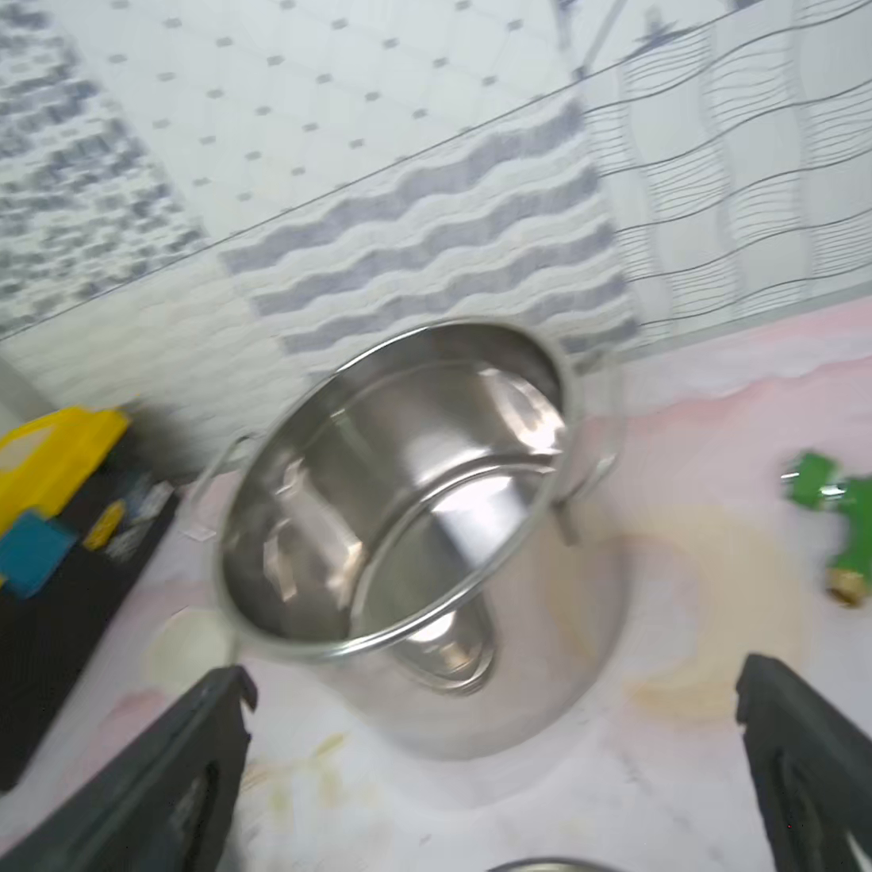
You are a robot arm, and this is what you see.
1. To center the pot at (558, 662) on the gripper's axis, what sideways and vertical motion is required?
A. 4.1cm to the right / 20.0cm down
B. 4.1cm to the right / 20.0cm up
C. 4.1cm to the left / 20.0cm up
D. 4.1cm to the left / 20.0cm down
A
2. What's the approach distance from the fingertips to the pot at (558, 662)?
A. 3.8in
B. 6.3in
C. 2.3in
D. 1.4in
B
